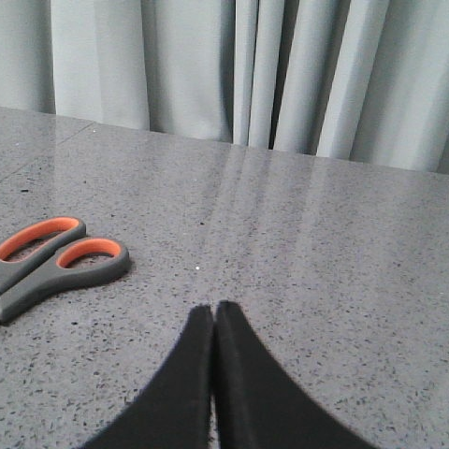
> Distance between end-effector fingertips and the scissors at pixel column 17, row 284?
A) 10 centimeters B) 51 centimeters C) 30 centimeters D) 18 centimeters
D) 18 centimeters
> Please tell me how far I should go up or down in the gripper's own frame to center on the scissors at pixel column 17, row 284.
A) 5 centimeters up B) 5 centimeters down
B) 5 centimeters down
